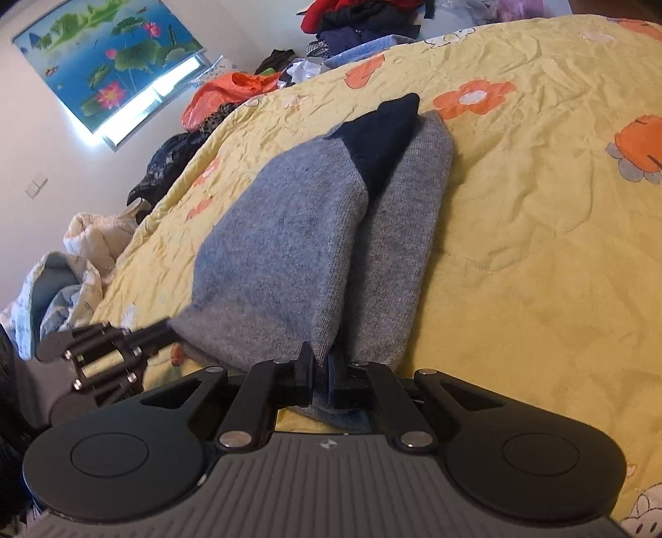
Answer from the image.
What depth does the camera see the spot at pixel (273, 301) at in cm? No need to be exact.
19 cm.
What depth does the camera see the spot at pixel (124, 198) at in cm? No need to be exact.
178 cm.
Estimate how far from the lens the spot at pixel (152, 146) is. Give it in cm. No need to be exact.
186 cm.
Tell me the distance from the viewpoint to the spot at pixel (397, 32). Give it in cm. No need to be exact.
119 cm.
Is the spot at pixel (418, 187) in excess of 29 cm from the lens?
No.
